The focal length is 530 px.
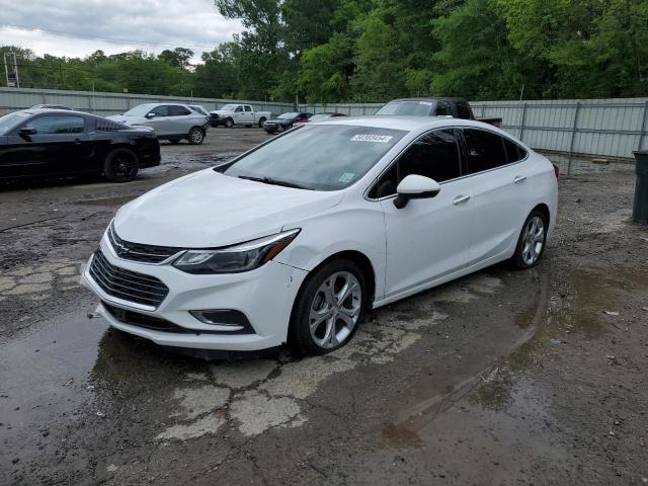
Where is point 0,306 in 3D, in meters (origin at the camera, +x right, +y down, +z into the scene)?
(-2.74, 0.54, 4.53)

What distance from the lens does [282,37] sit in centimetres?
6006

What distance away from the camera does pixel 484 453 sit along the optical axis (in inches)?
108

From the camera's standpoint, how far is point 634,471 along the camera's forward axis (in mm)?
2645

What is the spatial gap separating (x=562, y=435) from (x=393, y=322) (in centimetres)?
168

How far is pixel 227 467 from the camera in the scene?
2590 mm

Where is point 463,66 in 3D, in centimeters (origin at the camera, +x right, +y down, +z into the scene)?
(853, -1082, 3275)

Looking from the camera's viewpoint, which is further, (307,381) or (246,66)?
(246,66)

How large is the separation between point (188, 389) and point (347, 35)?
178 feet

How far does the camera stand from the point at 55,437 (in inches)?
110

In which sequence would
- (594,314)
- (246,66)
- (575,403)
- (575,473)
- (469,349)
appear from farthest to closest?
(246,66) → (594,314) → (469,349) → (575,403) → (575,473)

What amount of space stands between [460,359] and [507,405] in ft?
1.96

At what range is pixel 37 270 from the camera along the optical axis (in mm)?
5457

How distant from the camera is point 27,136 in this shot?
31.1 ft

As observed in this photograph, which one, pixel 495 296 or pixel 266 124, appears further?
pixel 266 124

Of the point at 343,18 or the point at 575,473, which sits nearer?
the point at 575,473

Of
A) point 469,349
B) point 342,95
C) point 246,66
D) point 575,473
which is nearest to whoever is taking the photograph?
point 575,473

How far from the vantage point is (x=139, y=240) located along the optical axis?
3383 millimetres

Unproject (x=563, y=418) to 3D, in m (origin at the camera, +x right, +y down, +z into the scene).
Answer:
(1.37, 1.01, 3.07)

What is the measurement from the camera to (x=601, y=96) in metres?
26.6

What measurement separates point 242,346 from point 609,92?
2872 centimetres

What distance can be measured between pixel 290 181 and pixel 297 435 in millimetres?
1980

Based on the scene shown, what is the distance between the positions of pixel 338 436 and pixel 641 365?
236cm
